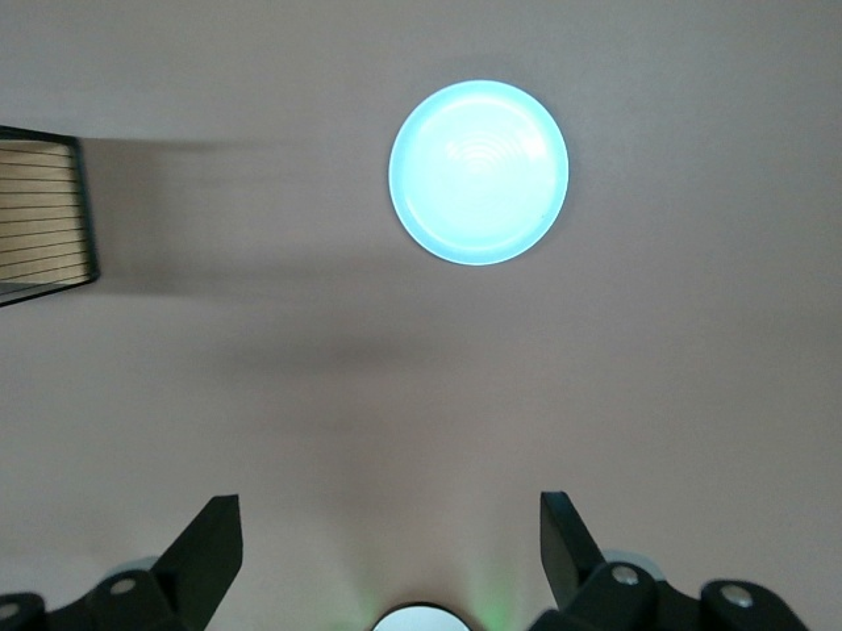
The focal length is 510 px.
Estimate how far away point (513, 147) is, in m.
0.529
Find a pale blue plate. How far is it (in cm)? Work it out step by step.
Pixel: (479, 172)
Opposite edges: (478, 80), (478, 264)
Size in pixels = 264 - 80 = 184 px
Real size ≈ 18.8 cm
Distance = focal length * real size / size in pixels = 510 * 18.8 / 184 = 52.1 cm
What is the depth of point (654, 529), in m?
0.637
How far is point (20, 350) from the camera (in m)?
0.616
